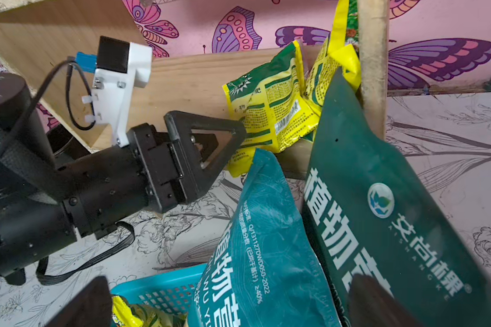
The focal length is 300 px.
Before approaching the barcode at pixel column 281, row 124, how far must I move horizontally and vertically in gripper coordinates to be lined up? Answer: Right by 1.9 in, then down by 1.8 in.
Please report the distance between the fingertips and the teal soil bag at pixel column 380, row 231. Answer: 4.6 in.
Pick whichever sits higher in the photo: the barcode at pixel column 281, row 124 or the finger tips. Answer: The barcode at pixel column 281, row 124.
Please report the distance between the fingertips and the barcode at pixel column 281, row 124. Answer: 8.5 in.
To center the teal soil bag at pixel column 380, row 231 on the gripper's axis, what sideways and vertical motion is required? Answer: Right by 3.4 in, then down by 1.6 in.
